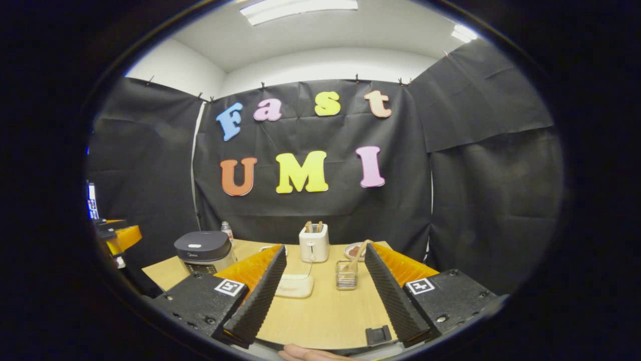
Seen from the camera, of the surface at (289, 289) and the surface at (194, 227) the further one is the surface at (194, 227).
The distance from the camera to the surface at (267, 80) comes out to 116 cm.
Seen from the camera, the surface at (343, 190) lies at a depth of 105 cm.
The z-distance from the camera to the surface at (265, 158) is 110 cm.
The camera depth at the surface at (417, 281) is 7 cm.
